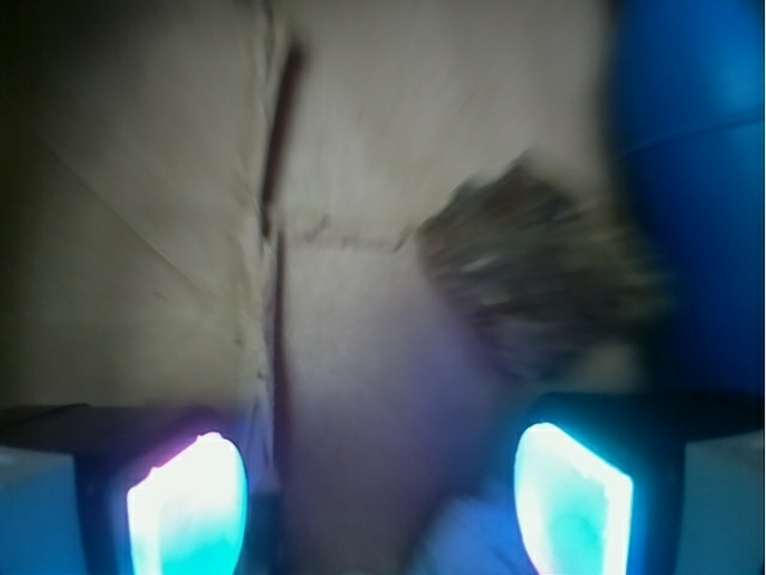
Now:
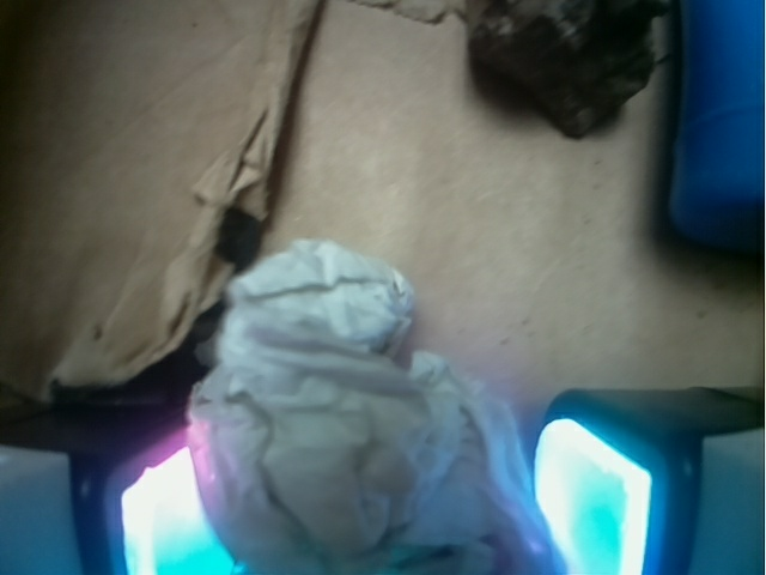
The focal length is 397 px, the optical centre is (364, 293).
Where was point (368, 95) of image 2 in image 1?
[346, 342]
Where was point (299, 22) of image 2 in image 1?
[264, 296]
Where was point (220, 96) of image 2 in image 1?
[209, 368]
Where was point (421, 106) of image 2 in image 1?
[398, 343]
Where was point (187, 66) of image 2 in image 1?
[168, 342]
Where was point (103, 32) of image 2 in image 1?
[73, 314]
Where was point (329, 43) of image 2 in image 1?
[297, 298]
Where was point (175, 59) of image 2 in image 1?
[154, 336]
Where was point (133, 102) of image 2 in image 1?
[128, 382]
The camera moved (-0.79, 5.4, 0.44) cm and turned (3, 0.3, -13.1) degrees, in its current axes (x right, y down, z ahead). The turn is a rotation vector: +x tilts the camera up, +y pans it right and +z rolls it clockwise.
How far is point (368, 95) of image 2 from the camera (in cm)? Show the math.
In image 1: (346, 342)
Lens distortion: small
Without the rotation = (346, 342) rotated by (-3, -0.3, 13.1) degrees = (331, 357)
Disparity in y = 357 - 95 = 262 px
Pixels from centre = 357 - 293 = 64 px
Depth = (focal length × move down - pixels from centre × move ahead) / disparity = (397 × 5.4 - 64 × 0.44) / 262 = (2143.8 - 28.16) / 262 = 2115.64 / 262 = 8.1 cm
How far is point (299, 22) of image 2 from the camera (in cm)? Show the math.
In image 1: (264, 296)
Lens distortion: too large to triangulate
Depth ≈ 7.6 cm
